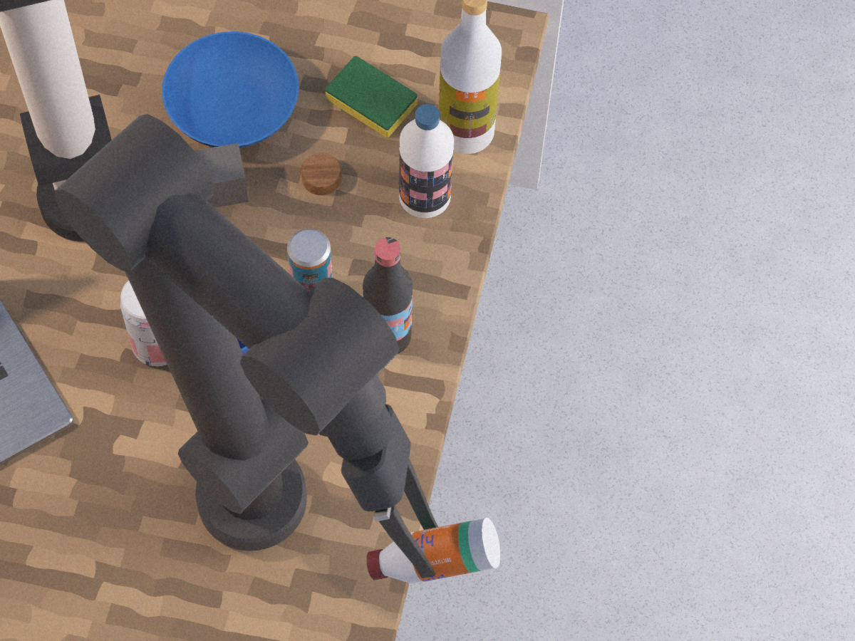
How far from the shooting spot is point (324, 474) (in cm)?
238.2

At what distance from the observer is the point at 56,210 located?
2.497 meters

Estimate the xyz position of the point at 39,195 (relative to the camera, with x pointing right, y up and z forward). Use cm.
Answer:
(-49.9, 16.1, 250.6)

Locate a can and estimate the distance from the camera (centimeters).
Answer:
(309, 257), 236.2 centimeters

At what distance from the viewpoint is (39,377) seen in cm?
241.9

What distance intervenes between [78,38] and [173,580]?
792 mm

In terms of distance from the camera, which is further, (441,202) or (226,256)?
(441,202)

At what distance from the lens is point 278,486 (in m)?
2.290

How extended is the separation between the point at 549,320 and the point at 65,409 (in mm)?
999

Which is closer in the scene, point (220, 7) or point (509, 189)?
point (220, 7)

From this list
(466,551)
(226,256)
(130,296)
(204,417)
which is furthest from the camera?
(130,296)

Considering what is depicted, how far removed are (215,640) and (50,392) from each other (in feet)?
1.248

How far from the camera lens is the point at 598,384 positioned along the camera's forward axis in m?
3.108

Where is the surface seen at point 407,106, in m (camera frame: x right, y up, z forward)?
(-0.027, 0.284, 2.588)

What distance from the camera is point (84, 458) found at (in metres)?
2.386

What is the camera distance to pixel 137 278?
1879 mm

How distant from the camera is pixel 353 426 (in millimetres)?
1821

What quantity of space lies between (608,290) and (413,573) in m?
1.293
